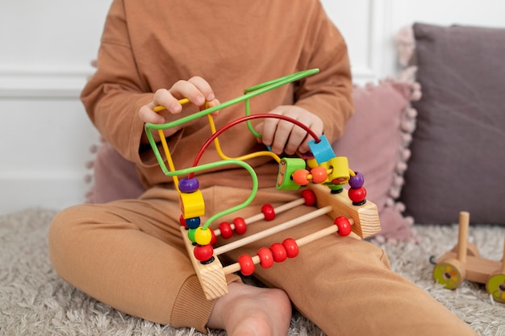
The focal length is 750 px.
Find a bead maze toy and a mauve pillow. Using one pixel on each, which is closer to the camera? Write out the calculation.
Bead maze toy: pixel (290, 176), depth ≈ 83.1 cm
Mauve pillow: pixel (381, 148), depth ≈ 117.4 cm
Depths: 83.1 < 117.4
Closer: bead maze toy
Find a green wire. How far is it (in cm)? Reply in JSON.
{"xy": [224, 162], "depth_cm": 77.0}
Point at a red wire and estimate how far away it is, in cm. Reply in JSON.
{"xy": [246, 119], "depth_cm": 80.2}
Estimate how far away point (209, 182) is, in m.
0.98
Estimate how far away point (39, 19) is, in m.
1.30
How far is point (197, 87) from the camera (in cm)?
82.5
